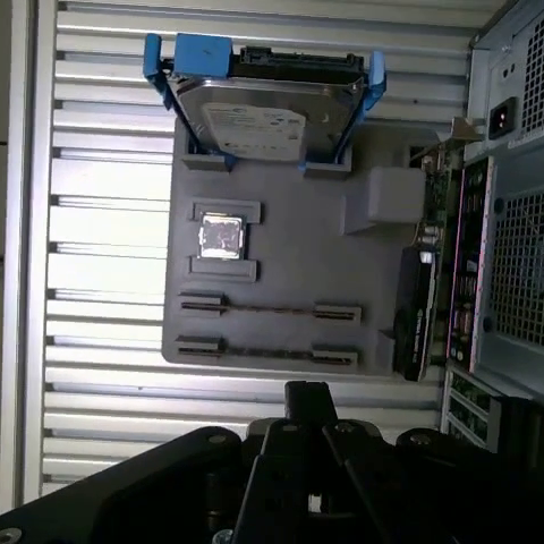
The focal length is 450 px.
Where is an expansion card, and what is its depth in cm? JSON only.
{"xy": [413, 313], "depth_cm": 30.2}
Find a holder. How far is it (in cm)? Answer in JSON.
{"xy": [287, 226], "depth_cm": 36.6}
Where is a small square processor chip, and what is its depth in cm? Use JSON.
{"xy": [220, 235], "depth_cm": 35.4}
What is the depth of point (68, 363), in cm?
38.1
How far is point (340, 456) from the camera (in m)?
0.10
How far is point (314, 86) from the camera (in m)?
0.22
